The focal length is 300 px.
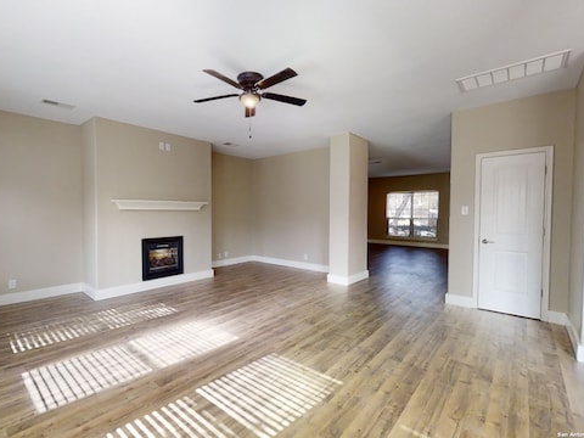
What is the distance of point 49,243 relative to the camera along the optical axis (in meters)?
4.20

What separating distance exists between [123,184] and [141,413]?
3637 mm

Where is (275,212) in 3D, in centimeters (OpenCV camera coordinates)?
(-47, -17, 758)

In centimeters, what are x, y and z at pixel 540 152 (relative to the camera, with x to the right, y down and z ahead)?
(300, -81, 411)

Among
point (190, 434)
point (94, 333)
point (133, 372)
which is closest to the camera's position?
point (190, 434)

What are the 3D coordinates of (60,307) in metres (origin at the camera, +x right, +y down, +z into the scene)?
(-3.24, 1.23, 3.81)

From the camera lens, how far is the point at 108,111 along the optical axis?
397 cm

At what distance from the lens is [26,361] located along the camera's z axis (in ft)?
7.96

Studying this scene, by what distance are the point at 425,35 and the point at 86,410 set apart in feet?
12.4

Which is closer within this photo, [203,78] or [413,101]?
[203,78]

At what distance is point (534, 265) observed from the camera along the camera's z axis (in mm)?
4162

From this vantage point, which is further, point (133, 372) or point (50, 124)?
point (50, 124)

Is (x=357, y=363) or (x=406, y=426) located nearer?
(x=406, y=426)

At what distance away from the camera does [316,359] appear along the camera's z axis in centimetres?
280

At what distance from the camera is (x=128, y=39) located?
2.35 m

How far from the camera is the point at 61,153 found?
4308 millimetres

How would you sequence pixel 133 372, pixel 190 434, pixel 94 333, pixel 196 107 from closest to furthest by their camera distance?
1. pixel 190 434
2. pixel 133 372
3. pixel 94 333
4. pixel 196 107

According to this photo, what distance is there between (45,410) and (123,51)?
9.51 feet

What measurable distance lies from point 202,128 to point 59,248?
300cm

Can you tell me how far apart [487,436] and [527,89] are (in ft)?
12.2

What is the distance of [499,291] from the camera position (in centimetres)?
437

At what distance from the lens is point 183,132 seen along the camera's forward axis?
5.13 metres

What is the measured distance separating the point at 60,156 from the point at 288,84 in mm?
3737
